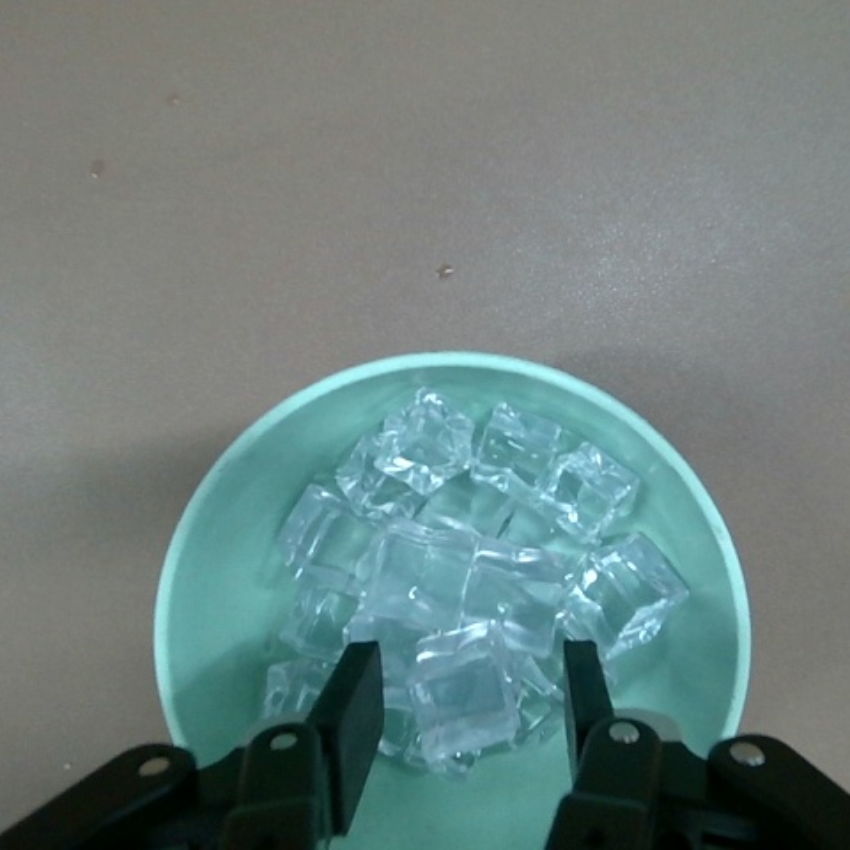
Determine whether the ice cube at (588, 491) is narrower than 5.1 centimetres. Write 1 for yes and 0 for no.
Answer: 1
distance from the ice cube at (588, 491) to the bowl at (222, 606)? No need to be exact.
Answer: 10 centimetres
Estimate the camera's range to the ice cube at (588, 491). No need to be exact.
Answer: 17 centimetres
